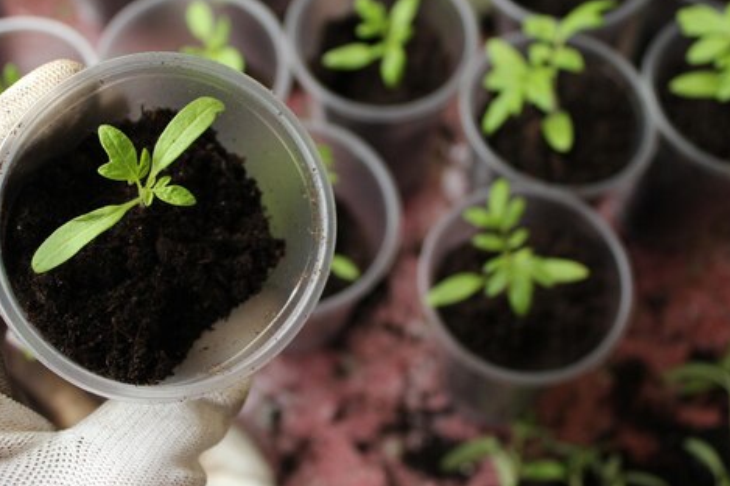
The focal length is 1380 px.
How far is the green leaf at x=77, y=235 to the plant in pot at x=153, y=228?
2.2 centimeters.

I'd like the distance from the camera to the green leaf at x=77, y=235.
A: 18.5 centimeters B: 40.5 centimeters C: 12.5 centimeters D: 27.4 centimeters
D

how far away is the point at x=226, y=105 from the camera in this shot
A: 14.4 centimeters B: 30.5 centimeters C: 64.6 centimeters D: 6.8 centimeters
B

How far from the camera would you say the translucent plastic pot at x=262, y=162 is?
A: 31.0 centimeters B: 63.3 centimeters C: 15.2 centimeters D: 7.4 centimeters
A

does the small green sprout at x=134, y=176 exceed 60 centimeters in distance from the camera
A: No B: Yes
A

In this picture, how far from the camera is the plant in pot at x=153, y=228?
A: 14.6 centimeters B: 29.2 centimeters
B

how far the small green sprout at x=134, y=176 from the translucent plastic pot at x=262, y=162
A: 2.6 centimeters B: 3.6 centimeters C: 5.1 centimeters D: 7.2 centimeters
B

